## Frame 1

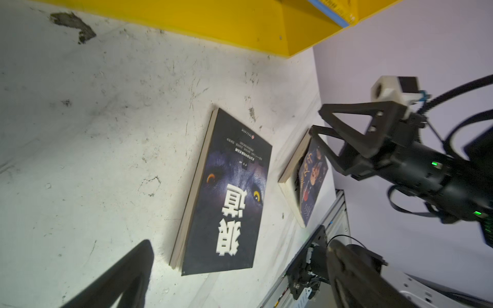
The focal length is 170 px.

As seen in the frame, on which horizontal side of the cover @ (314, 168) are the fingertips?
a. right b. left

b

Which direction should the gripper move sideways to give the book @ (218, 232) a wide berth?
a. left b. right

b

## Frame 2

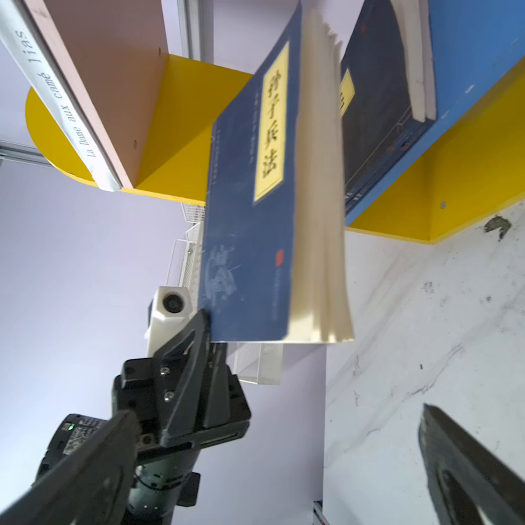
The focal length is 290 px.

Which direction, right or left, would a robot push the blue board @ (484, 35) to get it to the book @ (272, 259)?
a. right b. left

b

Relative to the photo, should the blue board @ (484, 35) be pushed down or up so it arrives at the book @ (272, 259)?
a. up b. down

b

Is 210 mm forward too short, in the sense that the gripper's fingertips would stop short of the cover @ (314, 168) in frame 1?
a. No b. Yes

b

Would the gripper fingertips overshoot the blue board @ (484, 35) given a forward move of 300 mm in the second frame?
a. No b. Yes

b

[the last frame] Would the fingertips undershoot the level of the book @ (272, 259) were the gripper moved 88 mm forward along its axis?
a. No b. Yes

a

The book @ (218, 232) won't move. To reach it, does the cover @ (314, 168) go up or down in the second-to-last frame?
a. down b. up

a

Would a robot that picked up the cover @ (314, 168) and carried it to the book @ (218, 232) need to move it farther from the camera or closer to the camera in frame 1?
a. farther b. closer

b

